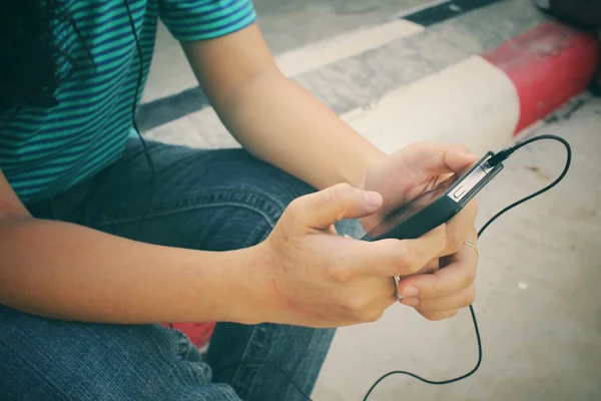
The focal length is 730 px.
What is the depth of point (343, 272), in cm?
43.2
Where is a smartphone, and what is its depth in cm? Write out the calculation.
Position in the image: (436, 204)
Endpoints: (364, 240), (502, 163)
Size in pixels = √((502 - 364)² + (240 - 163)²) = 158 px
Real size ≈ 9.6 cm
Depth = focal length · real size / size in pixels = 730 · 9.6 / 158 = 44.4 cm
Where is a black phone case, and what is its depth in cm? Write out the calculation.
Position in the image: (437, 210)
Endpoints: (364, 240), (502, 166)
Size in pixels = √((502 - 364)² + (240 - 166)²) = 157 px
Real size ≈ 9.4 cm
Depth = focal length · real size / size in pixels = 730 · 9.4 / 157 = 43.7 cm
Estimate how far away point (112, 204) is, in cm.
59.9
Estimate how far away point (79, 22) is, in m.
0.511
